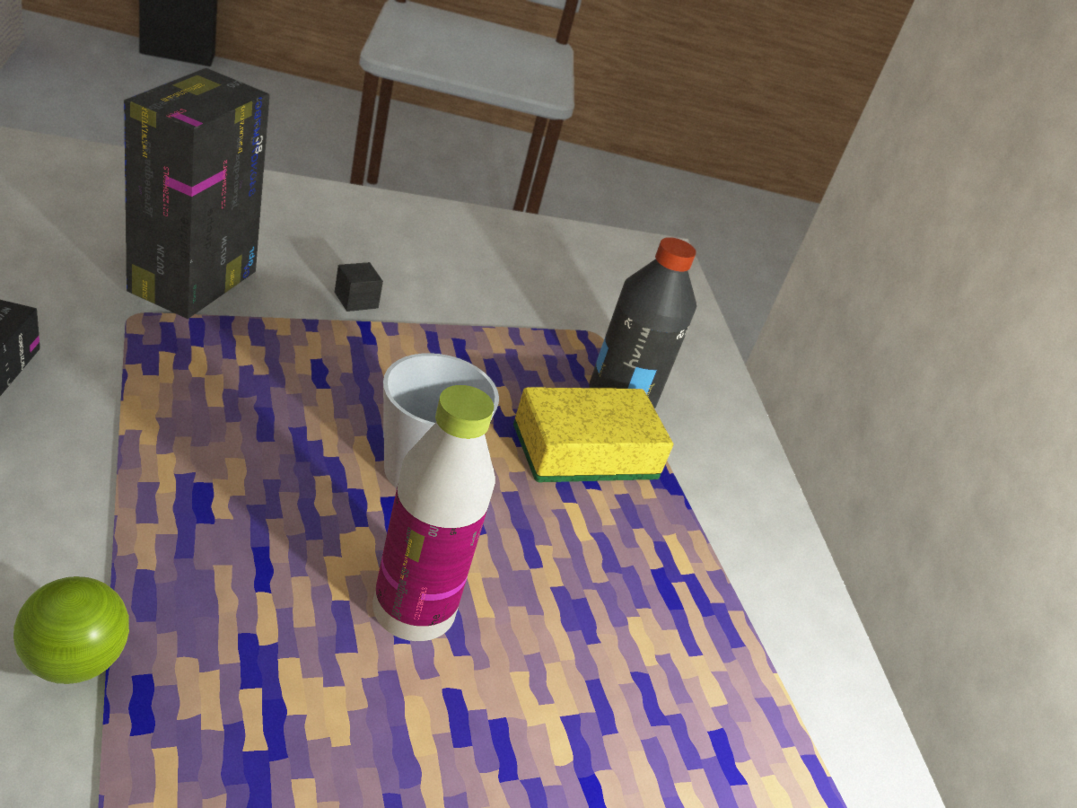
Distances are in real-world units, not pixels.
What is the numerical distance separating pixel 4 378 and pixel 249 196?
0.24 m

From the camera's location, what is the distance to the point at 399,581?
0.59 metres

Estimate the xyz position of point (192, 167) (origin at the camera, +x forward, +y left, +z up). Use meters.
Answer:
(0.729, 0.255, 0.174)

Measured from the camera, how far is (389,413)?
67.8 cm

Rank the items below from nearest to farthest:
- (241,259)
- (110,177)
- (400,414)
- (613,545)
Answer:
(400,414), (613,545), (241,259), (110,177)

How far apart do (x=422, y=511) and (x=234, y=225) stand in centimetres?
38.5

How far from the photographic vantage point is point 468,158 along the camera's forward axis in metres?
2.78

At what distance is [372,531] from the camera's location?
68.3 centimetres

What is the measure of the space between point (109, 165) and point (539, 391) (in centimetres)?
51.2

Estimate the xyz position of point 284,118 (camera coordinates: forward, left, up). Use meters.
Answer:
(2.694, 0.689, 0.777)

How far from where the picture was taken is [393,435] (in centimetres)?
68.7

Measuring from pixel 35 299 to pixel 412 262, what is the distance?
1.099ft

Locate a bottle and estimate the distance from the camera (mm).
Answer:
(649,323), 799 mm

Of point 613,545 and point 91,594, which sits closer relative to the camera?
point 91,594

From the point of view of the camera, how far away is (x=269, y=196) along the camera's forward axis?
3.283 ft

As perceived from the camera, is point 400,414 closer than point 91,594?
No

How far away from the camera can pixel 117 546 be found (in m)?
0.62

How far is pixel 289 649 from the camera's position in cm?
59.4
